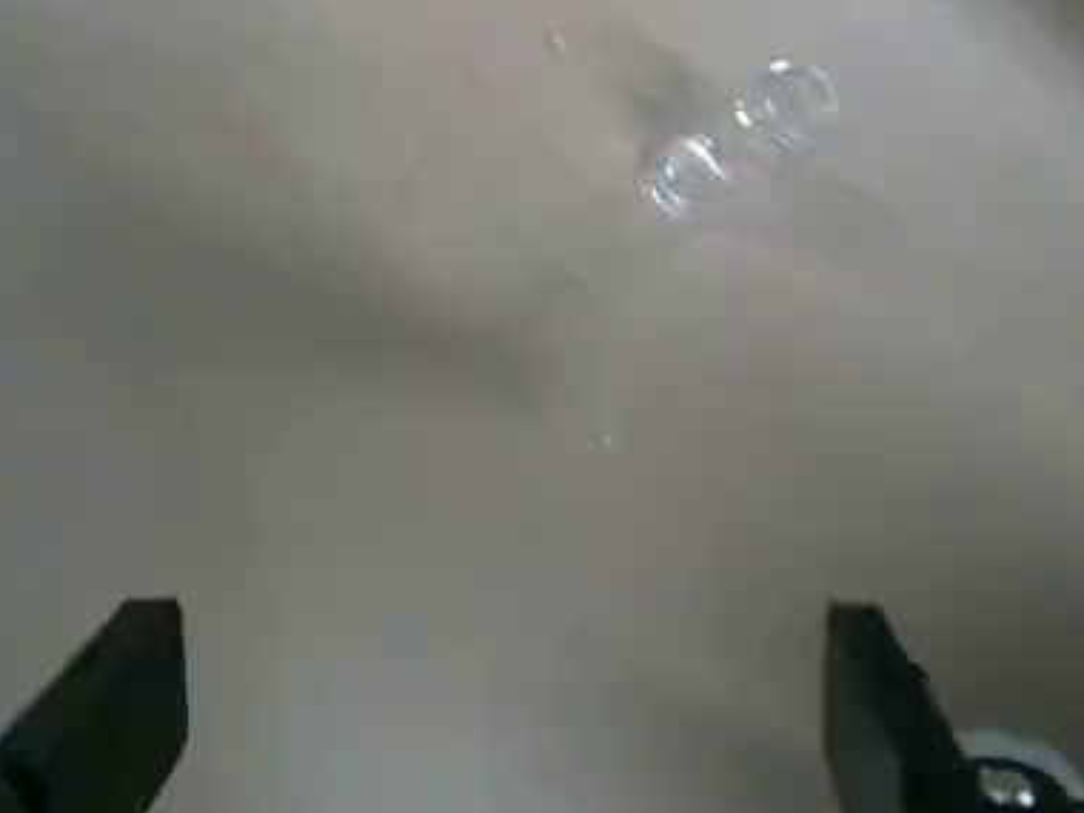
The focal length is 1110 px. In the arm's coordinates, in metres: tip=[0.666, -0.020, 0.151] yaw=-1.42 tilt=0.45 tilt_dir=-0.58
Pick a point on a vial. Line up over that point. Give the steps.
Vial: at (737, 135)
Spot straight below the gripper: (375, 562)
Offset right in the image ≈ 0.111 m
Offset up in the image ≈ 0.130 m
Image right, in the arm's axes = (cos(yaw), sin(yaw)) = (cos(-1.42), sin(-1.42)) = (0.150, -0.989)
Image up, in the arm's axes = (-sin(yaw), cos(yaw)) = (0.989, 0.150)
Move = offset right × image right + offset up × image up = 0.111 × (0.150, -0.989) + 0.130 × (0.989, 0.150) = (0.145, -0.090) m
New position = tip + move = (0.666, -0.020) + (0.145, -0.090) = (0.811, -0.110) m
Length of the move = √(0.145² + (-0.090)²) = 0.171 m
Lined up to begin with (within 0.02 m)? 0.171 ≥ 0.02, so no
